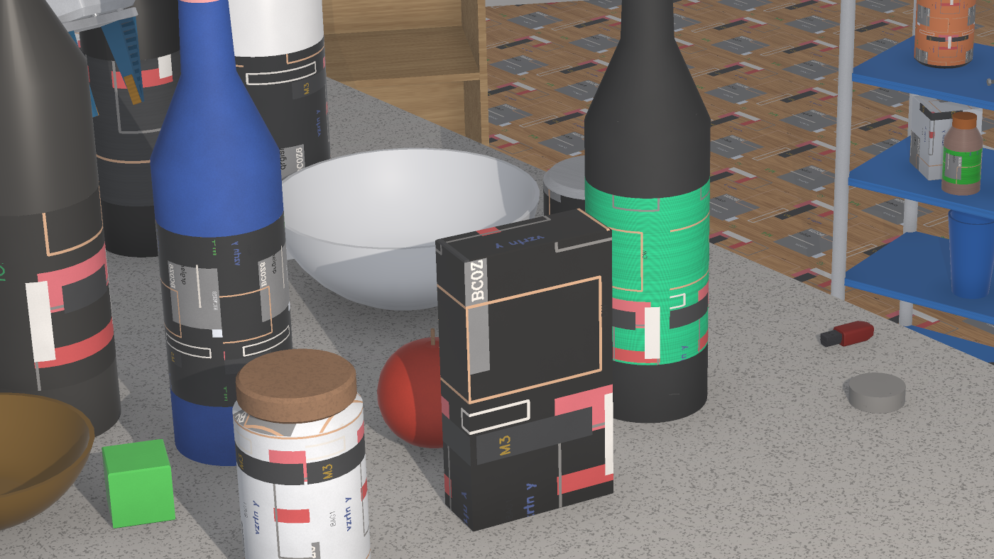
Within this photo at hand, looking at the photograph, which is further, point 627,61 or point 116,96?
point 116,96

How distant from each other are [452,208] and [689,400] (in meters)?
0.315

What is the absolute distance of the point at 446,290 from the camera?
1339 mm

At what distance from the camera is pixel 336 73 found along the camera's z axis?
3.464m

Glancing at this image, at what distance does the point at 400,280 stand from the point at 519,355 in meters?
0.269

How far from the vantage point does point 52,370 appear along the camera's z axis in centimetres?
146.5

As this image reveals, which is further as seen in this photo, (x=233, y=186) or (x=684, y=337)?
(x=684, y=337)

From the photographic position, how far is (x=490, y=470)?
1.367 meters

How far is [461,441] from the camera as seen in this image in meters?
1.364

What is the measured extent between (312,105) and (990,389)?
0.518 m

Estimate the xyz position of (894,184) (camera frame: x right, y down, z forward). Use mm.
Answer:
(508, -122, 3085)

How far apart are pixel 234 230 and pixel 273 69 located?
0.311 meters

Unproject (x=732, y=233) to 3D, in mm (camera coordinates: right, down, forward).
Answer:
(361, -71, 3706)

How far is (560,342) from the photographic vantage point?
135.8 centimetres

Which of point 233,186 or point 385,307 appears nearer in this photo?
point 233,186

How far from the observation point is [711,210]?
12.441 feet

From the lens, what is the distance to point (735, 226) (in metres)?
3.729
